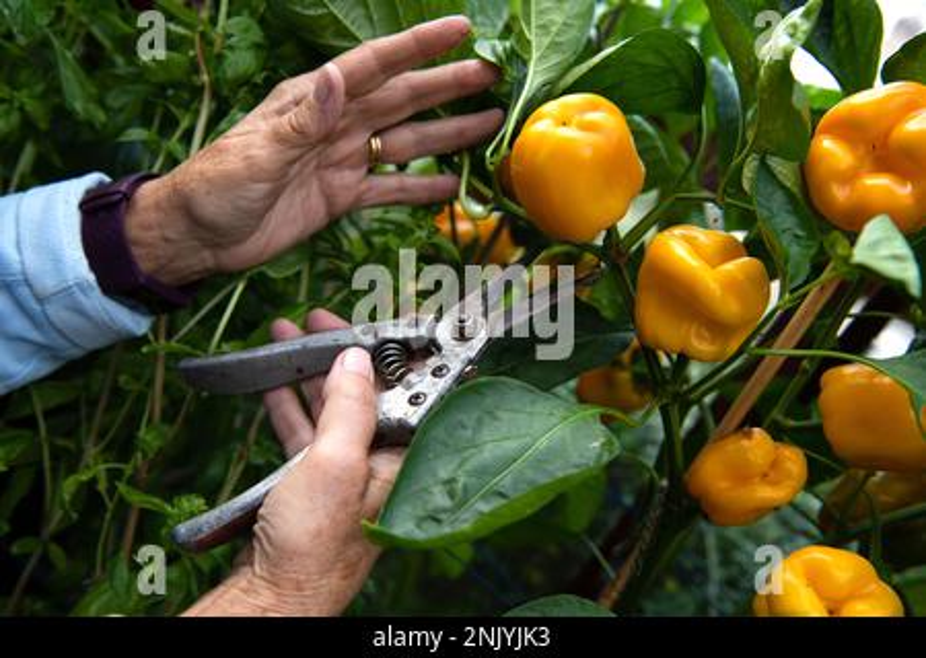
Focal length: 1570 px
The overall length of the ripe yellow pepper at (828, 587) works out to 5.9cm.
The physical width of the green leaf at (490, 463) comes out to 5.7cm.
To fit around the dark purple cuff, the fingers should spread 7.1cm.
The real-world width of the yellow bell pepper at (577, 167) is close to 6.3cm.
The longest visible dimension of the pruning shears is 21.7cm.
Measured from the camera, the ripe yellow pepper at (828, 587) is 66.7cm away.
To grasp the pruning shears, the gripper must open about 5.9cm.
